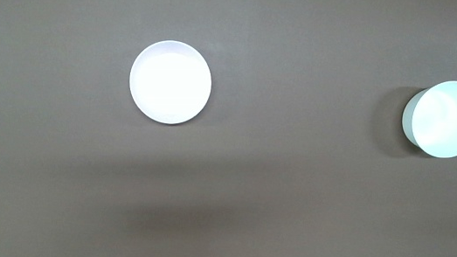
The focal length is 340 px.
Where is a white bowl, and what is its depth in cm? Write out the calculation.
Location: (441, 119)
Endpoints: (438, 84), (438, 157)
Span in pixels = 157 - 84 = 73 px
Actual span ≈ 11.7 cm
Depth = focal length × actual span / span in pixels = 340 × 11.7 / 73 = 54.5 cm
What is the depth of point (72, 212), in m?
0.564
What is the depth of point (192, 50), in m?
0.517
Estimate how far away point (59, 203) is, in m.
0.561
